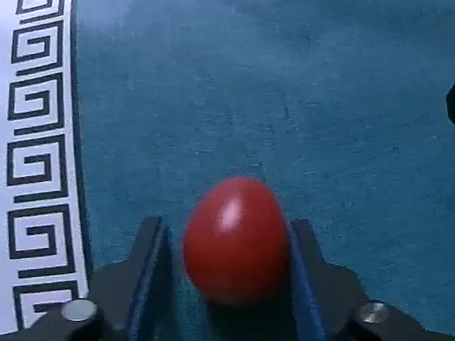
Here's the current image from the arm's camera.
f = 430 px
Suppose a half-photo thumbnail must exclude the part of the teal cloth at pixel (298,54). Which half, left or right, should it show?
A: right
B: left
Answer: B
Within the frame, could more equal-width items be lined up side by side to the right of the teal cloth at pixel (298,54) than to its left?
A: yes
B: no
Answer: B
